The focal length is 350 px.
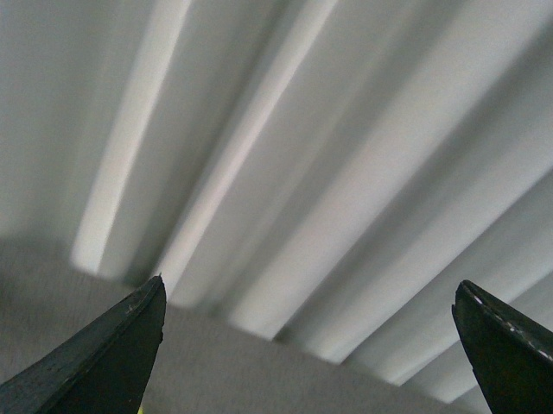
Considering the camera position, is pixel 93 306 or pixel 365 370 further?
pixel 365 370

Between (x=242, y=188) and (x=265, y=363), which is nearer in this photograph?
(x=242, y=188)

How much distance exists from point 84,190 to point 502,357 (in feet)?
1.740

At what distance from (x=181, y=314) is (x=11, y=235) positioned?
0.283m

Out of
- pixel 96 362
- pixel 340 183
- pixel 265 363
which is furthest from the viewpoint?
pixel 265 363

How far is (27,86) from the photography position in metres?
0.385

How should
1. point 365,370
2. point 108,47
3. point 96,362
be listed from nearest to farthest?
point 96,362
point 108,47
point 365,370

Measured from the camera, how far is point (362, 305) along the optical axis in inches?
23.50

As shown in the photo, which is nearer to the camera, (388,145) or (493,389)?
(493,389)

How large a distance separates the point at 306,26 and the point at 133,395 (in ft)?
1.294

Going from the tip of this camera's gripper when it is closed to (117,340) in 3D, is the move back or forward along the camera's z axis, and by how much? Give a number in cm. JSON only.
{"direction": "back", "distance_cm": 2.8}

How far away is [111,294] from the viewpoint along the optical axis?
536 millimetres

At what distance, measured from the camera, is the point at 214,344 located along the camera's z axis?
0.564 meters

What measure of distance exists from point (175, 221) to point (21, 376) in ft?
1.520

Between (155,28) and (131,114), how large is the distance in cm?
10.3

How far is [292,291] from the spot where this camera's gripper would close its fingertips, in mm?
477

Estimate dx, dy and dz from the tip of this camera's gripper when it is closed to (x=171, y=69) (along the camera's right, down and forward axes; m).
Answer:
(-0.123, -0.178, 0.274)

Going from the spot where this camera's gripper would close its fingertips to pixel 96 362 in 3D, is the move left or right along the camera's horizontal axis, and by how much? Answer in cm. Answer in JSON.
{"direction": "left", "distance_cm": 4.3}

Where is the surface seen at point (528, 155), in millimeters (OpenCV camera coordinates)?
(321, -71, 435)

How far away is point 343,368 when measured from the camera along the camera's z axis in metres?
0.671

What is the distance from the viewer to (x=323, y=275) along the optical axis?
544 millimetres

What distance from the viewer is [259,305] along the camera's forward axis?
1.951 feet

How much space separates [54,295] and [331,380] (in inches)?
19.00

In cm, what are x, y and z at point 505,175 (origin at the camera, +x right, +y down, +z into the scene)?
(30.3, -4.7, 45.1)

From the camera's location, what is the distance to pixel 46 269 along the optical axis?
51.3cm

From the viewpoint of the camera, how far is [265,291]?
580 millimetres

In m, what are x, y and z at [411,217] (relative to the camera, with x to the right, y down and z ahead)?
(0.201, 0.010, 0.511)
